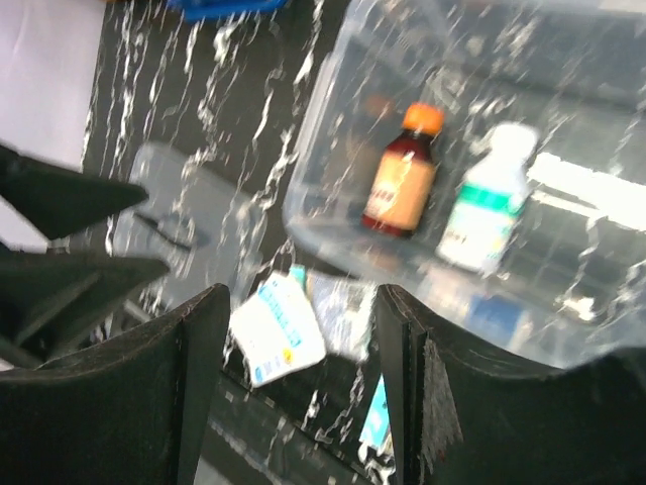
The spot at (199, 82) and the spot at (514, 39): which is further from the camera? Answer: the spot at (199, 82)
distance from the spot at (47, 33) to the kit at (333, 162)? Round it. Spell it out. Answer: twenty-one inches
How far into the scene is the kit at (333, 162), counting from the camera? Round it. Spell it out. Answer: eleven inches
Find the distance between the spot at (248, 299) and the spot at (466, 185). Round it. Spell it out. Answer: ten inches
how far away is the spot at (538, 234) from the camera in this shot
Round it. Spell it out. Answer: eleven inches
Which is nearer to the camera, would you say: the spot at (320, 227) or the spot at (47, 33)? Answer: the spot at (320, 227)
Out of the spot at (248, 299) and the spot at (466, 185), which one is the farther away? Answer: the spot at (248, 299)
